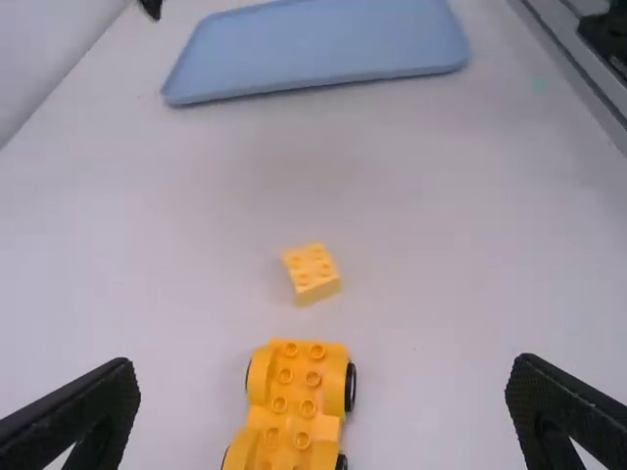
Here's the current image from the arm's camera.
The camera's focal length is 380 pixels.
(1) Given the blue tray seen at (x=323, y=50) and point (x=447, y=193), return the one farther from the camera.
Solution: The blue tray seen at (x=323, y=50)
(2) Q: distance between the blue tray seen at (x=323, y=50) and point (x=73, y=64)?
Solution: Around 425 mm
(3) Looking at this photo, what's the depth of point (x=73, y=64)?
Solution: Around 618 mm
(4) I'm trying to figure out if point (x=45, y=198) or point (x=566, y=445) is closer to the camera. Which?
Solution: Point (x=566, y=445)
(5) In the actual world, point (x=566, y=445) is how far from point (x=410, y=40)?
Solution: Around 502 mm
(6) Is the camera more than 800 mm away from point (x=410, y=40)?
Solution: Nope
(7) Please report the distance between the lens and point (x=316, y=113).
Solution: Around 426 mm
